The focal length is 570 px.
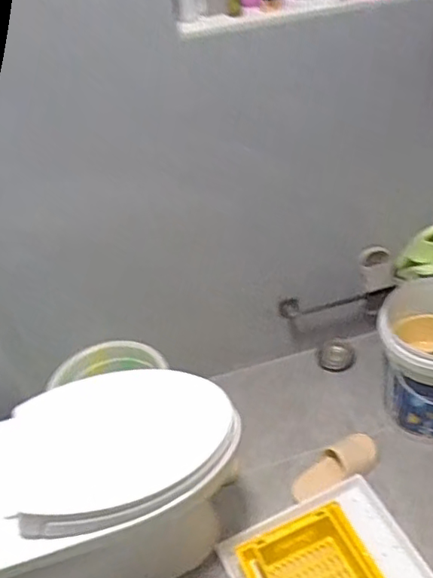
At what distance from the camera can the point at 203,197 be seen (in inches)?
62.12

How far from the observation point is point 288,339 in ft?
5.71

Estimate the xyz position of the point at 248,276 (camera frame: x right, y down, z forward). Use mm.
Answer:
(93, -35, 1666)

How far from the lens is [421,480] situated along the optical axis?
4.406 ft

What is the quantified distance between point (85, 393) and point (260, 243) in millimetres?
656

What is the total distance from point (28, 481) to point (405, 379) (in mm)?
876

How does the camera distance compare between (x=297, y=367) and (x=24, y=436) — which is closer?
(x=24, y=436)

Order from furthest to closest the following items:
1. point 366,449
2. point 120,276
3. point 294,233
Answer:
point 120,276
point 294,233
point 366,449

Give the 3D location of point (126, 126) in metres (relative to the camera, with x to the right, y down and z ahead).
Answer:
(-0.215, -0.393, 1.493)

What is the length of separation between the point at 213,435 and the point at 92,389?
0.28 metres

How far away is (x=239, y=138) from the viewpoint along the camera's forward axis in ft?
4.77

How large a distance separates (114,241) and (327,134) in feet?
2.23

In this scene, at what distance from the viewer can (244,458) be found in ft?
4.80

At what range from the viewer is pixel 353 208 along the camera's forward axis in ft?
5.18

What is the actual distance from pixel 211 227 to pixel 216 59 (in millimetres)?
467

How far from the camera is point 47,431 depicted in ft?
3.92

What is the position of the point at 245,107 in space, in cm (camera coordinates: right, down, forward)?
(7.1, -41.1, 137.1)

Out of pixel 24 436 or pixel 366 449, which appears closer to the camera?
pixel 24 436

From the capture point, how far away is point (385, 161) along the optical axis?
4.725 feet

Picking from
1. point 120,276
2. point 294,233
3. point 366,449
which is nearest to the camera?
point 366,449

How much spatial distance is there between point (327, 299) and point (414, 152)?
473 millimetres

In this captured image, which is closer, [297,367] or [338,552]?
[338,552]

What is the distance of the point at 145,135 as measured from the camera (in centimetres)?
150.2
